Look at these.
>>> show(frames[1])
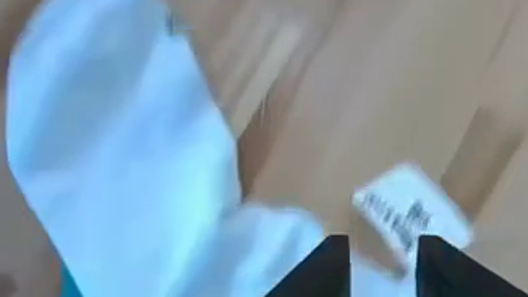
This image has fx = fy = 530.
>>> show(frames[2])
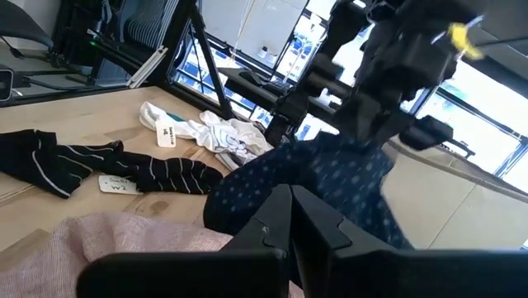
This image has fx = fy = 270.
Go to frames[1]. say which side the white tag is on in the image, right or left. right
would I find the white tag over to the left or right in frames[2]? left
